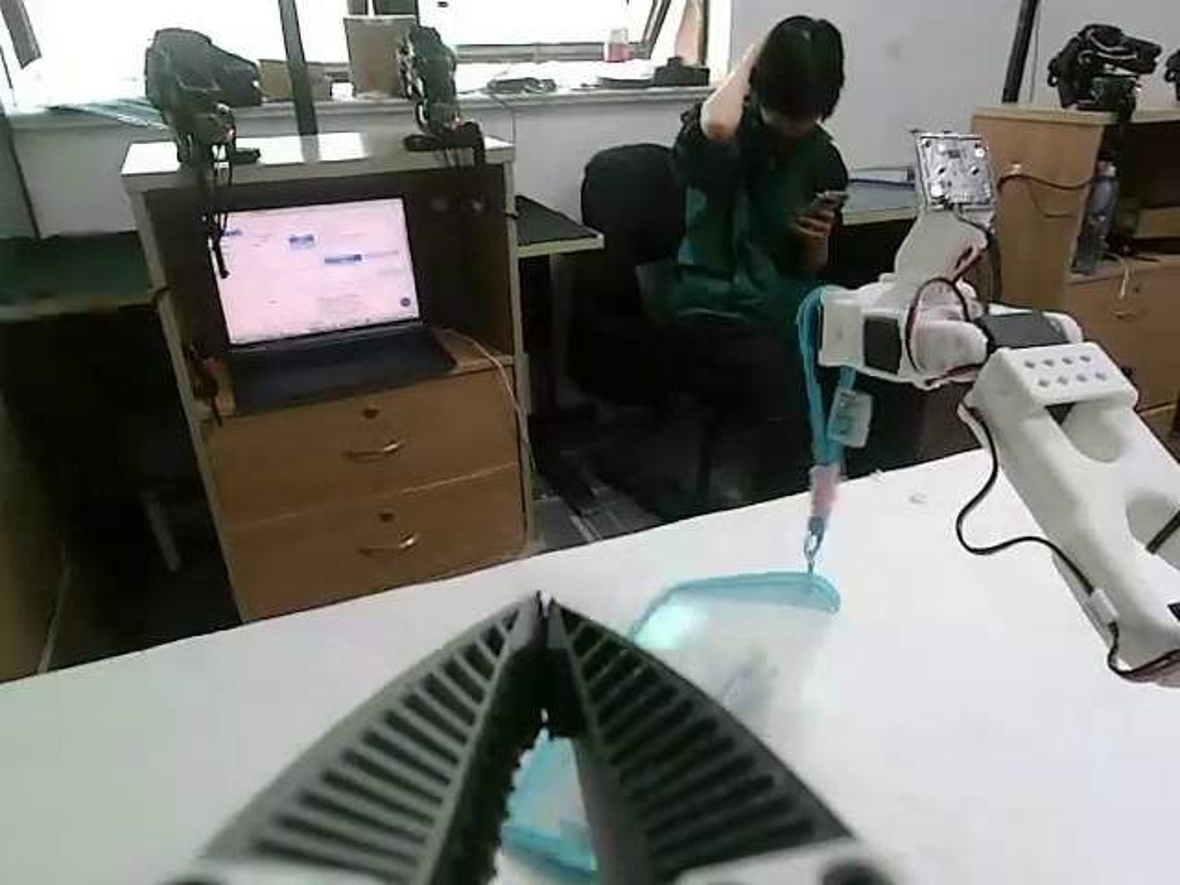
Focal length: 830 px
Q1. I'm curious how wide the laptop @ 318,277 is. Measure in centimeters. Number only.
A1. 36.1

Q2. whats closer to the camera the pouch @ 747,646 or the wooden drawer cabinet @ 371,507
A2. pouch

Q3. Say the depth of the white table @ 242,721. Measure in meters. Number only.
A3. 0.544

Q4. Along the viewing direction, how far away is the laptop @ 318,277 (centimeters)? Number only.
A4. 158.6

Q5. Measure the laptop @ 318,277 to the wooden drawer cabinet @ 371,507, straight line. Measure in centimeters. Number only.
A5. 45.1

